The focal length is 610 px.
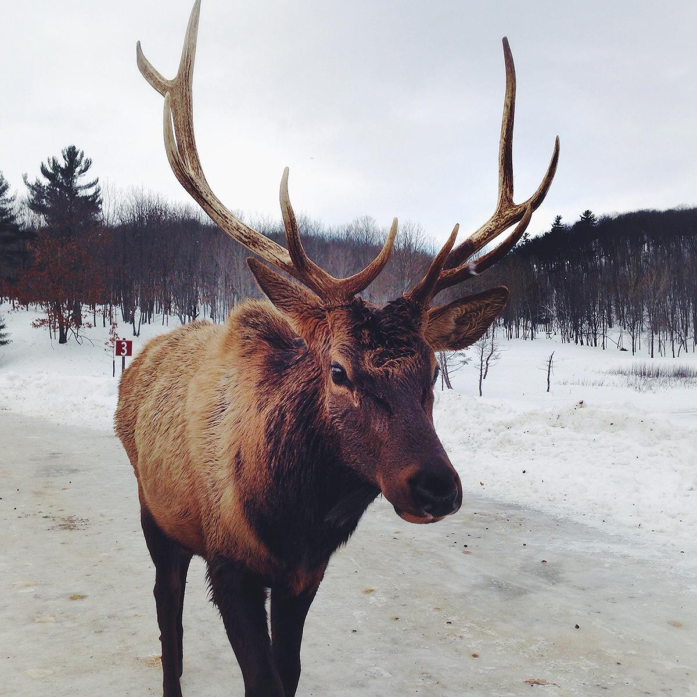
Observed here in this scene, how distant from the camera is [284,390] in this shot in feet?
8.64

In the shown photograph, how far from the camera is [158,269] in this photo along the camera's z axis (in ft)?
131

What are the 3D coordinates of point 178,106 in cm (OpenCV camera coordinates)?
(-101, -144, 360)

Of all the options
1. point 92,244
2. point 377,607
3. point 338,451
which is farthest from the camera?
point 92,244

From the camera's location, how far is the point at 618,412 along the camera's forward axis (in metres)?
9.76

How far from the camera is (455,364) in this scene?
37188mm

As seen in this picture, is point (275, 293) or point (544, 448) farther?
point (544, 448)

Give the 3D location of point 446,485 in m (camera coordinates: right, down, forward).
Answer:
(0.32, 0.46, 2.01)

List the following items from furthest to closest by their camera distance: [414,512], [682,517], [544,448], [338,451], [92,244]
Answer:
1. [92,244]
2. [544,448]
3. [682,517]
4. [338,451]
5. [414,512]

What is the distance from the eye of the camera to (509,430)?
10.2m

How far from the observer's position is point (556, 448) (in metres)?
9.26

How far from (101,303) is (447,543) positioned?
3473 cm

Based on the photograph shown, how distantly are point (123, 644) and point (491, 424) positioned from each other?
26.4ft

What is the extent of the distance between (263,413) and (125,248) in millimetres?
41762

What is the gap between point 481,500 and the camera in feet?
24.7

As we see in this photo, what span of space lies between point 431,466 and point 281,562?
859 mm

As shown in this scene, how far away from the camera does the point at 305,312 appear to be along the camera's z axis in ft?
8.80

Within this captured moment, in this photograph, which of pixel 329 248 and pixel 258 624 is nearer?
pixel 258 624

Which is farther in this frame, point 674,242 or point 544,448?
point 674,242

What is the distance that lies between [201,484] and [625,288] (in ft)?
180

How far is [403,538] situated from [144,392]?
333 cm

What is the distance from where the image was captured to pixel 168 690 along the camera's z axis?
3080mm

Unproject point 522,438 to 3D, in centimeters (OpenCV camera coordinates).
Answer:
(282, 147, 985)
